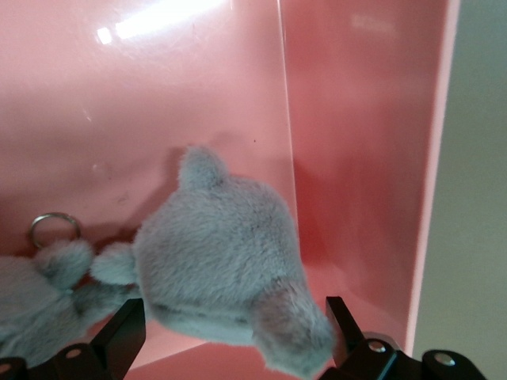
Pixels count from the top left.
**How far do the fingertips need to slide left or right to match up with the plush toy @ column 221, row 268?**
0.4 cm left

**For pointing straight at the plush toy @ column 221, row 268, is the needed shift up or down in the camera frame?
A) up
B) down**
A

